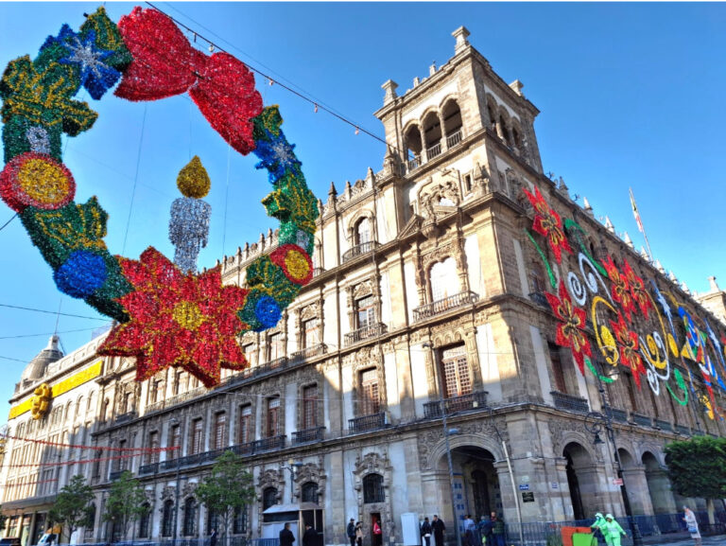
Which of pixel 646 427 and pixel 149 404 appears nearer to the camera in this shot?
pixel 646 427

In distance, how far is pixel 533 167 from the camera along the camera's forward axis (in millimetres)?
30641

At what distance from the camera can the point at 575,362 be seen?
25.0 metres

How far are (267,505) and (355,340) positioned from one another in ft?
32.5

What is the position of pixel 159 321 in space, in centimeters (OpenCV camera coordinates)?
(-450, 106, 1210)

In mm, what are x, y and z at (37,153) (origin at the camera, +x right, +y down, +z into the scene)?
(-6593, -2411, 11094)

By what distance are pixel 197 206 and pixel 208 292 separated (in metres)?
2.19

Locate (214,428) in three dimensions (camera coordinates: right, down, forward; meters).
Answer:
(-9.20, 9.58, 33.88)

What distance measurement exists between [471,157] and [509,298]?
8.21 metres

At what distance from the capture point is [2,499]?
5466 cm

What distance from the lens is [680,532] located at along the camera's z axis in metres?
25.7

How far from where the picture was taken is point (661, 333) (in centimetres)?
3644

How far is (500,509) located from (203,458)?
17977 mm

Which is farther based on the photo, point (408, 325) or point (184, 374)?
point (184, 374)

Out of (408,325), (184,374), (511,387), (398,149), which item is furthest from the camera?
(184,374)

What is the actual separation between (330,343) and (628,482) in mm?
15706

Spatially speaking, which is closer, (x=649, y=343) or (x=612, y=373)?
(x=612, y=373)

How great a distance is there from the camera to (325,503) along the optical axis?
25812 mm

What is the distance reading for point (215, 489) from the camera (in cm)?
2623

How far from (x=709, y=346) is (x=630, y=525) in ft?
95.9

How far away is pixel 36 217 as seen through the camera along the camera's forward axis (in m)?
10.8

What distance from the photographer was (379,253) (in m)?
28.2

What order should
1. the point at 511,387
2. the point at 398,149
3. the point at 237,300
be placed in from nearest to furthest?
the point at 237,300
the point at 511,387
the point at 398,149
